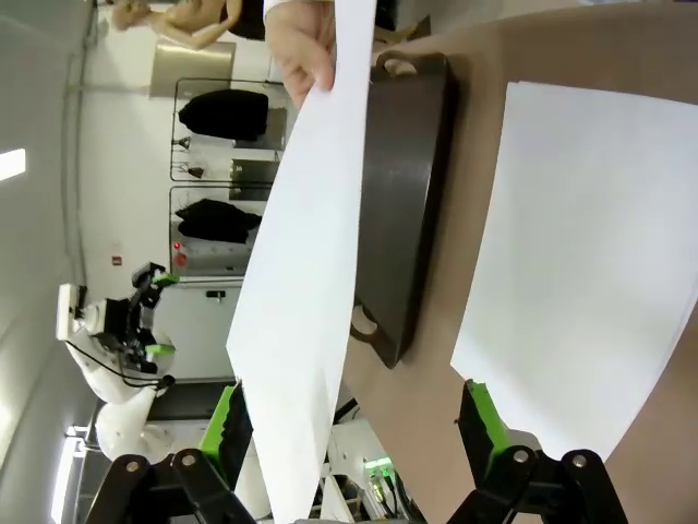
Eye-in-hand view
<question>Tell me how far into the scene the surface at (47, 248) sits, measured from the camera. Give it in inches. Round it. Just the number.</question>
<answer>116</answer>
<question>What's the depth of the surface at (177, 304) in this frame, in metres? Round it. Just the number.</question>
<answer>4.37</answer>
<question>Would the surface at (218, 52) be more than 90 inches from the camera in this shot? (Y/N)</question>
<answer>Y.</answer>
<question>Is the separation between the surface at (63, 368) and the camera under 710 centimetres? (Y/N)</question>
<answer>Y.</answer>
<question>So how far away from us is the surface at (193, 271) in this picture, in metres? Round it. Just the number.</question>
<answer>4.29</answer>
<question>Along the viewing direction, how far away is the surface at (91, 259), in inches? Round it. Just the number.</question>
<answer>150</answer>
